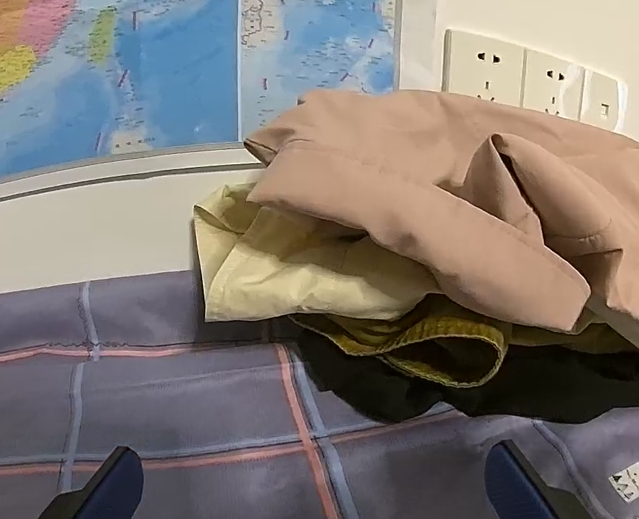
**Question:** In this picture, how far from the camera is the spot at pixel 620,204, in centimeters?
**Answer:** Somewhere near 25.1 cm.

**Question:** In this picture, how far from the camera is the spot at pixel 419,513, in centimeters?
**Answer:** Roughly 20.4 cm from the viewpoint.

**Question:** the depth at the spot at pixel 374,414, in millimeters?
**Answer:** Roughly 274 mm from the viewpoint.

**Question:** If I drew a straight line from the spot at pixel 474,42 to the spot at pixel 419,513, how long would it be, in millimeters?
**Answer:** Just about 389 mm.

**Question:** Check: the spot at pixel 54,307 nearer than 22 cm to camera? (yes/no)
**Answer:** No.

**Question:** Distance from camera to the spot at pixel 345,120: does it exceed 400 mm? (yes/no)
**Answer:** No.

